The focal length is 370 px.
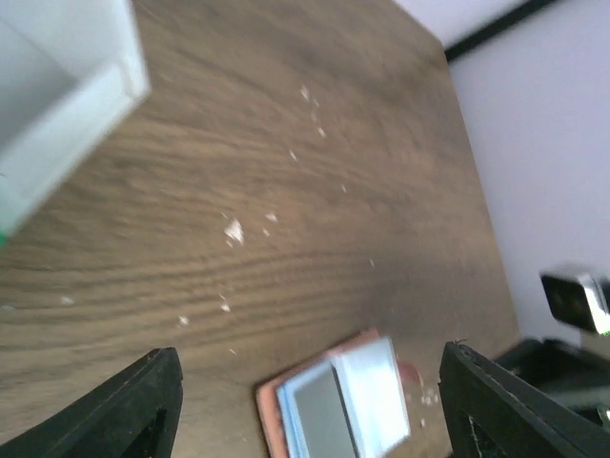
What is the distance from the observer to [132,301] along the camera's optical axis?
0.222 metres

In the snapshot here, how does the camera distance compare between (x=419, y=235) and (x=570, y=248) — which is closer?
(x=419, y=235)

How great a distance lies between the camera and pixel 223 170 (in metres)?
0.296

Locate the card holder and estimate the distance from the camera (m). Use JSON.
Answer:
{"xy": [338, 401], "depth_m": 0.304}

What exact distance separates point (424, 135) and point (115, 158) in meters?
0.496

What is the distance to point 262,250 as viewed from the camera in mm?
303

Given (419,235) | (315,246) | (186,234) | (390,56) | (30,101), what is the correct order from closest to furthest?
(30,101)
(186,234)
(315,246)
(419,235)
(390,56)

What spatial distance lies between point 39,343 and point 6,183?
3.25 inches

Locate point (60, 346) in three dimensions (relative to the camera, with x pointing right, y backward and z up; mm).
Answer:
(-128, -191, -59)

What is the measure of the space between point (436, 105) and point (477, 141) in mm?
187

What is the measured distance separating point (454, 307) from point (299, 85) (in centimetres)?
36.0

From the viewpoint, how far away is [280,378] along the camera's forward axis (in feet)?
0.912

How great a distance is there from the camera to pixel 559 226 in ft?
2.288

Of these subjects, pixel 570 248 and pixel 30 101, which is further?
pixel 570 248

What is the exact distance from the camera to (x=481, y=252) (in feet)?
2.142

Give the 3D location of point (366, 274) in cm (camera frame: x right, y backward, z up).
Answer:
(6.1, -39.6, -4.4)

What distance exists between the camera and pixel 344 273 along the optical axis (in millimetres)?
370

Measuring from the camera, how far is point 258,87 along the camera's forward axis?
352 millimetres
